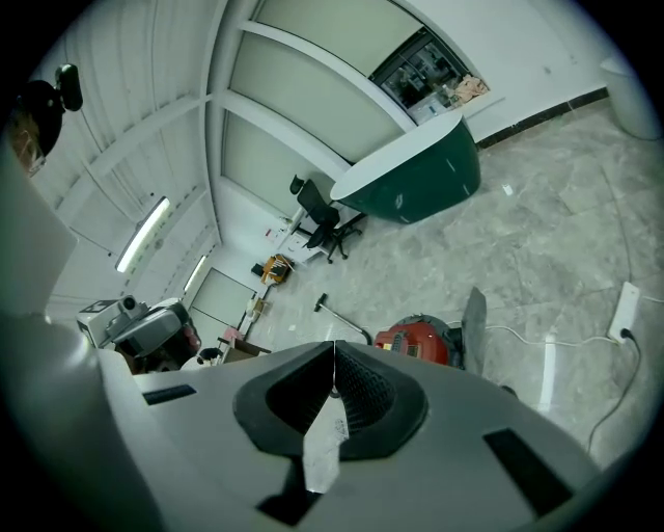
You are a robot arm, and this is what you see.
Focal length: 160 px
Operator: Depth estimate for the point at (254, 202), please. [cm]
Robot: Close to 287.3 cm.
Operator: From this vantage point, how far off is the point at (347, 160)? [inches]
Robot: The camera is 69.9 in from the point at (347, 160).
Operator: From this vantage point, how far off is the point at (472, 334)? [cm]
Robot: Around 30.4 cm.
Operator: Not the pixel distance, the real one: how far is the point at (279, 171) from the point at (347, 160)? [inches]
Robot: 44.9 in or so.
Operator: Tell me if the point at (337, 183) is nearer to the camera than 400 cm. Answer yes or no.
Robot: yes
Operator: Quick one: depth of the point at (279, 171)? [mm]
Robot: About 2226 mm from the camera.
